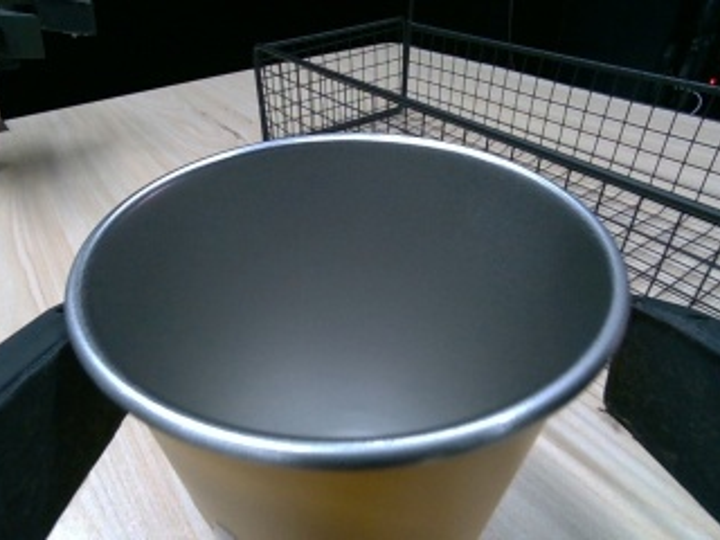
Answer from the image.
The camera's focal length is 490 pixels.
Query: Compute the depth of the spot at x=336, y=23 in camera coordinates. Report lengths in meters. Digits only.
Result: 1.195
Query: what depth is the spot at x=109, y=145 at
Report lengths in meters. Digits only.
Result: 0.404
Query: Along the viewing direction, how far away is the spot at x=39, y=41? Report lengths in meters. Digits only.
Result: 0.269
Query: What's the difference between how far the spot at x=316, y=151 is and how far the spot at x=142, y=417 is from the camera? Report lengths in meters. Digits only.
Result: 0.066
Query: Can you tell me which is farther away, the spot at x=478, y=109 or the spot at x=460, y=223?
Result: spot at x=478, y=109
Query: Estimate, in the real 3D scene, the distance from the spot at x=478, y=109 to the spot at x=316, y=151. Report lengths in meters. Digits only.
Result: 0.388
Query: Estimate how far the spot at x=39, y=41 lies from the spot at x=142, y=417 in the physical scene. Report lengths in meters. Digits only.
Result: 0.313
